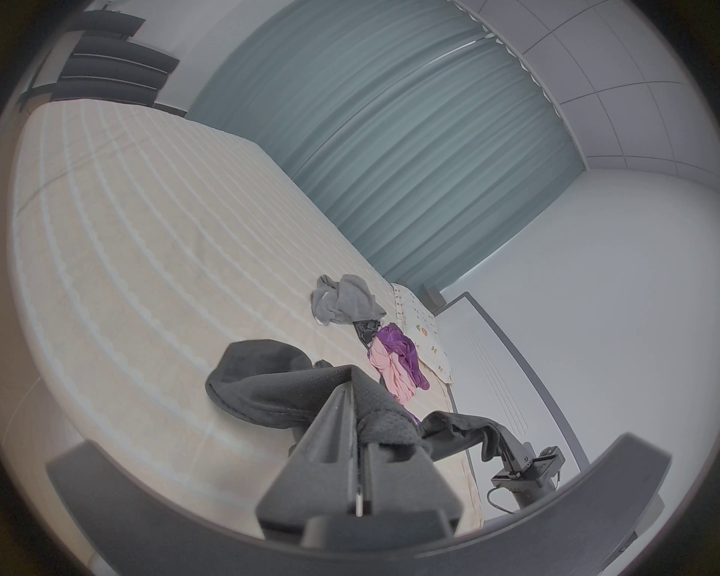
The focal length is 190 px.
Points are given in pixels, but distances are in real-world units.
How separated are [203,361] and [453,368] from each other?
3.961ft

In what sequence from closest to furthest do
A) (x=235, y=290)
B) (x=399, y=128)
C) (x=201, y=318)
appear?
(x=201, y=318) → (x=235, y=290) → (x=399, y=128)

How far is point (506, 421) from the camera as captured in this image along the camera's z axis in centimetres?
60.6

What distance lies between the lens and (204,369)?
224mm

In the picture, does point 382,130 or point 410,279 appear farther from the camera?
point 410,279

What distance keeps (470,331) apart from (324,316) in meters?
1.08

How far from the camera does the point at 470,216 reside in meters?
1.51

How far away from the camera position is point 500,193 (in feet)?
4.54

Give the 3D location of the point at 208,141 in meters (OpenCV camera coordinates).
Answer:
(-0.670, -0.651, 0.592)

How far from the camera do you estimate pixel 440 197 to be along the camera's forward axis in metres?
1.47

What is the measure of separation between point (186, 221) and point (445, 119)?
1854mm

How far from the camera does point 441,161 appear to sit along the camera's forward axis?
134.9cm

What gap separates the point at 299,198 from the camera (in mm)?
1106

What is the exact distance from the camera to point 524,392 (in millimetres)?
638

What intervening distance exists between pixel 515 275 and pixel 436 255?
27.43 inches

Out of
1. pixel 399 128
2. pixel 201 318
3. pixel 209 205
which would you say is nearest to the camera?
pixel 201 318

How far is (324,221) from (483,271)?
139.4 centimetres

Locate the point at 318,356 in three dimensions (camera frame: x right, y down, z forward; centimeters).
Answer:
(-9.6, 16.2, 44.0)

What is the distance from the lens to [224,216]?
0.45 m

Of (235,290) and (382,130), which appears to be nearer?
(235,290)

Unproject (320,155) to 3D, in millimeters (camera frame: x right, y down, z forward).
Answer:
(-327, -1107, 1413)

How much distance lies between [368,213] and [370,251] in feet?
1.09

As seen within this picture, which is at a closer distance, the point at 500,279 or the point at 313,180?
the point at 500,279
